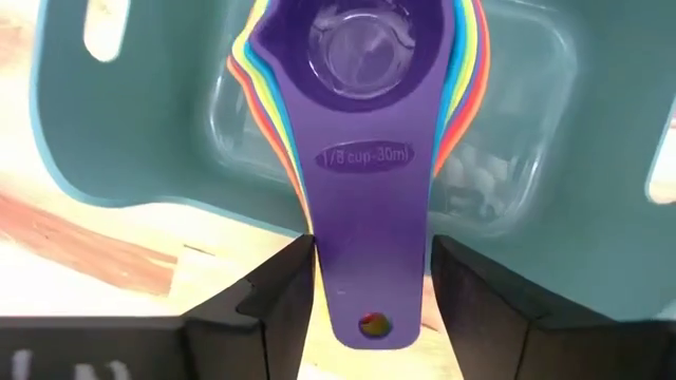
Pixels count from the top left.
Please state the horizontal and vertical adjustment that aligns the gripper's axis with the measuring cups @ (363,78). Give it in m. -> I'd say 0.005 metres to the left and 0.053 metres up.
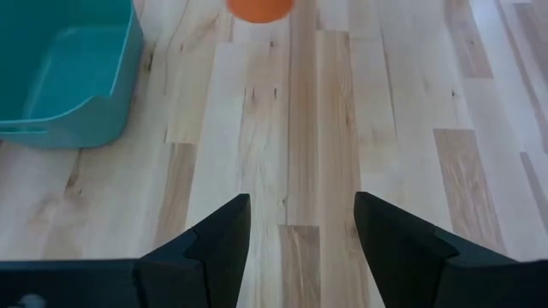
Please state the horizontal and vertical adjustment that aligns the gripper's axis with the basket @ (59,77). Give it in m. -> I'd say 0.279 metres to the left and 0.033 metres up.
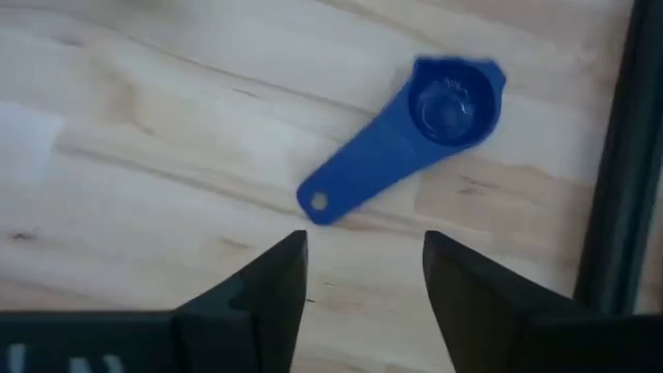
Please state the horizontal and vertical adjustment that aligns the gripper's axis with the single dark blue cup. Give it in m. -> I'd say 0.034 metres to the right and 0.018 metres up.
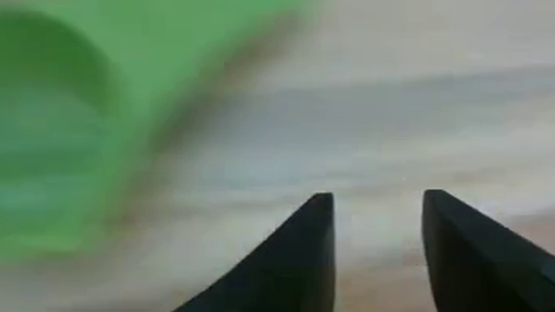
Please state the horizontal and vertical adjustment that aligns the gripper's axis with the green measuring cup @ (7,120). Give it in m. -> I'd say 0.103 metres to the left and 0.007 metres up.
